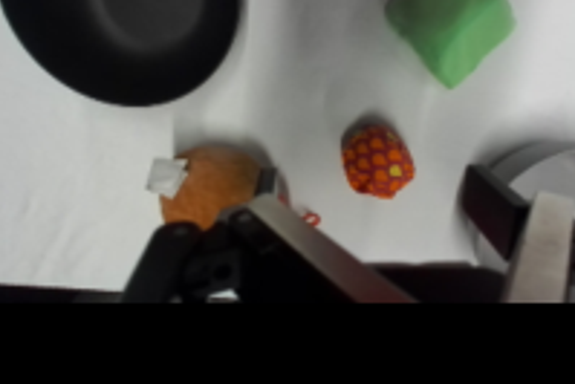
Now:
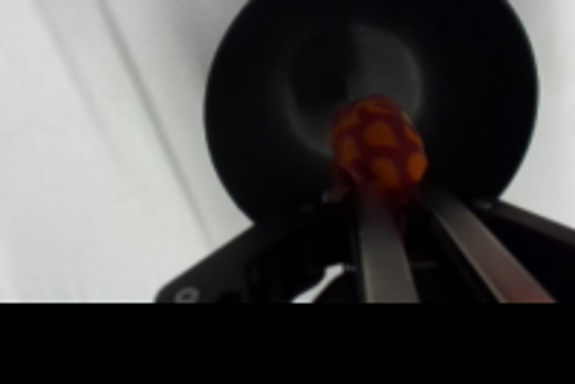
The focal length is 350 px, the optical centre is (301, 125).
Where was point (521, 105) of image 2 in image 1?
[232, 25]
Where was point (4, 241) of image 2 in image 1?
out of view
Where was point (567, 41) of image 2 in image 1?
[319, 20]
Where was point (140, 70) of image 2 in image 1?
out of view
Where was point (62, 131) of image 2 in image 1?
out of view
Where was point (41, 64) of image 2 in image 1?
out of view
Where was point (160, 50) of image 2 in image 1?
out of view
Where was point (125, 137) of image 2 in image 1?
out of view
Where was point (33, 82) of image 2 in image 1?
out of view
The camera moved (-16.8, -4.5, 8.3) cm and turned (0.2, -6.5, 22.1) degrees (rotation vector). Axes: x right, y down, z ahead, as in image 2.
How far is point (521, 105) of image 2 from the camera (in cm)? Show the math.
In image 1: (232, 25)
Lens distortion: small
With the camera's turn undone = (232, 25) rotated by (-0.2, 6.5, -22.1) degrees = (240, 53)
Parallax in x = 240 − 521 = -281 px
Pixels from centre = 240 − 301 = -61 px
Depth = (focal length × move right − pixels from centre × move ahead) / parallax = (350 × (-16.8) − (-61) × 8.3) / (-281) = (-5880 − (-506.3)) / (-281) = -5373.7 / (-281) = 19.1 cm
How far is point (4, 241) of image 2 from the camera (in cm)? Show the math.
In image 1: out of view, so can't triangulate
Depth ≈ 27.3 cm
